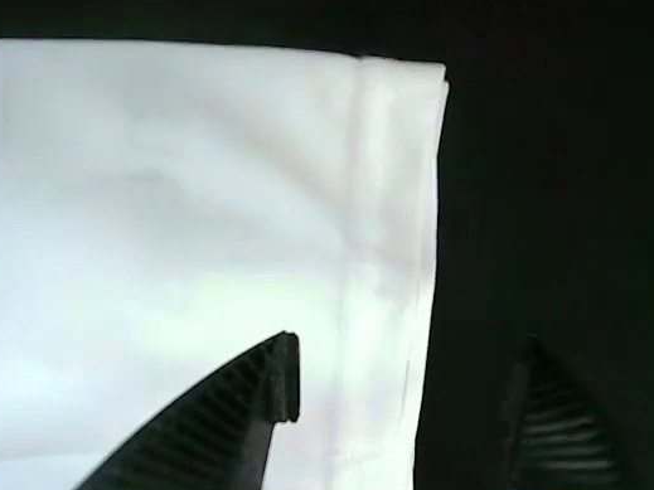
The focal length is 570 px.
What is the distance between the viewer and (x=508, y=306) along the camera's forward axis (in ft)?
0.58

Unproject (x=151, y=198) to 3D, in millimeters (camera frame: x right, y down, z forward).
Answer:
(-55, -15, 180)

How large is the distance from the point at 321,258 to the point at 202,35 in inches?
2.99

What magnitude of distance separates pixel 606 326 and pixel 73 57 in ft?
0.59

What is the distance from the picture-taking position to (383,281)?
0.18 meters

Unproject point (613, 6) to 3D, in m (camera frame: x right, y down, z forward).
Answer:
(0.079, -0.066, 0.162)

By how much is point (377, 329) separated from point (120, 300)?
0.276 feet

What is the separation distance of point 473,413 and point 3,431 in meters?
0.16

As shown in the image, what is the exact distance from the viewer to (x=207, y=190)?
0.18 meters

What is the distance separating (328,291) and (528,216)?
6.5 cm

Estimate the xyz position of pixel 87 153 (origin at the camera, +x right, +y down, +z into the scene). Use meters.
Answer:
(-0.075, -0.029, 0.179)

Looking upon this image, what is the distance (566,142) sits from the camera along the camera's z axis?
16.8 cm

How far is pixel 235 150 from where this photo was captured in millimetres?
175

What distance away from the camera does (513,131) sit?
169 mm

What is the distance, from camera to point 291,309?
7.15 inches

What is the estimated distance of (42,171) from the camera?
18.0 centimetres

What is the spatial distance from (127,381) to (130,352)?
0.033 feet

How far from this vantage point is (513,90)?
0.548 feet
